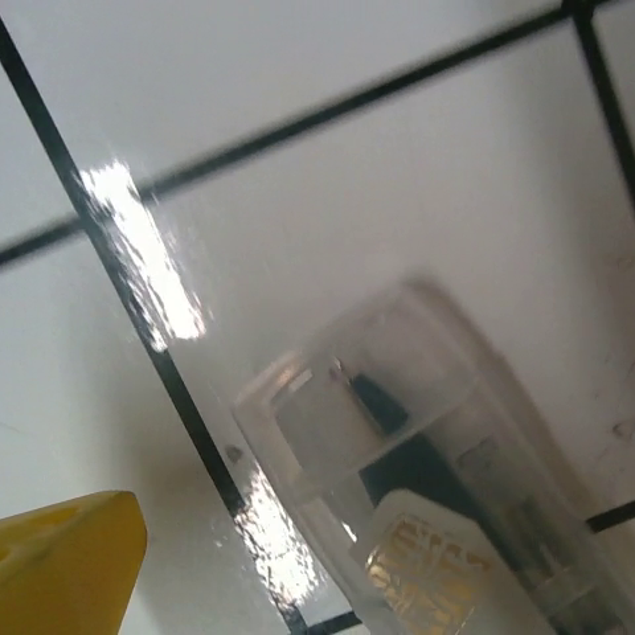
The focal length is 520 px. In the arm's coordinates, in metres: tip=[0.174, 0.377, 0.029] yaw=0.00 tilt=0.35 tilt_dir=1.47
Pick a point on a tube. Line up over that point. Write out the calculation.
Tube: pixel (453, 529)
Where the gripper would land: (394, 488)
Gap right in the image: about 0.012 m
Gap up in the image: about -0.008 m
Image right, in the arm's axes = (cos(yaw), sin(yaw)) = (cos(0.00), sin(0.00)) = (1.000, 0.000)
Image up, in the arm's axes = (-sin(yaw), cos(yaw)) = (0.000, 1.000)
Move = gap right * image right + gap up * image up = 0.012 * (1.000, 0.000) + (-0.008) * (0.000, 1.000) = (0.012, -0.008) m
New position = tip + move = (0.174, 0.377) + (0.012, -0.008) = (0.186, 0.369) m
Length of the move = sqrt(0.012^2 + (-0.008)^2) = 0.014 m
Lined up before the move (within 0.02 m)? 0.014 < 0.02, so yes
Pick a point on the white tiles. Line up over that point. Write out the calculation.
White tiles: pixel (400, 199)
Where the gripper would land: (394, 488)
Gap right in the image: about 0.003 m
Gap up in the image: about 0.058 m
Image right, in the arm's axes = (cos(yaw), sin(yaw)) = (cos(0.00), sin(0.00)) = (1.000, 0.000)
Image up, in the arm's axes = (-sin(yaw), cos(yaw)) = (0.000, 1.000)
Move = gap right * image right + gap up * image up = 0.003 * (1.000, 0.000) + 0.058 * (0.000, 1.000) = (0.003, 0.058) m
New position = tip + move = (0.174, 0.377) + (0.003, 0.058) = (0.177, 0.435) m
Length of the move = sqrt(0.003^2 + 0.058^2) = 0.058 m
Lined up before the move (within 0.02 m)? 0.058 >= 0.02, so no
